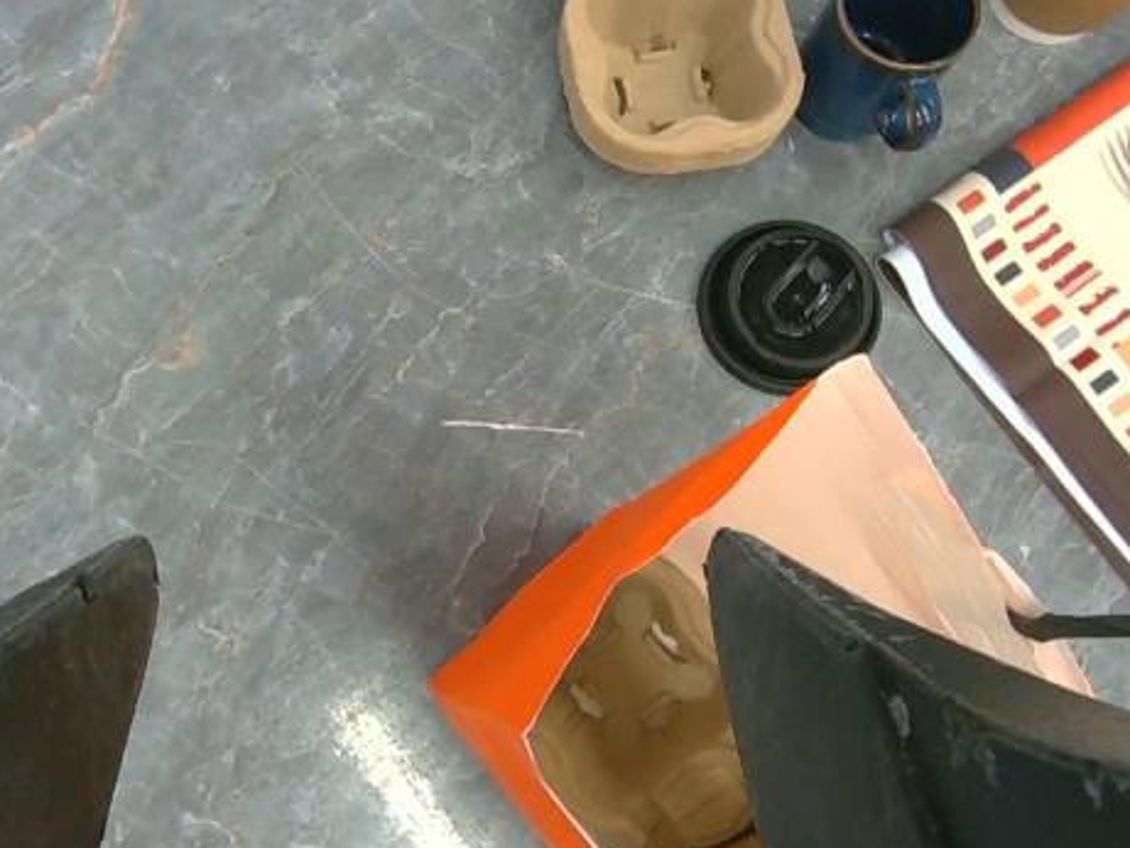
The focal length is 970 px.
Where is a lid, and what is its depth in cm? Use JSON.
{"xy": [788, 295], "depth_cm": 46.6}
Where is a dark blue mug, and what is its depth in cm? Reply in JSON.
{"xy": [903, 13], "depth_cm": 45.2}
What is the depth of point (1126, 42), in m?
0.51
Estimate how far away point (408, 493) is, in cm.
46.8
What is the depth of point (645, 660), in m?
0.44
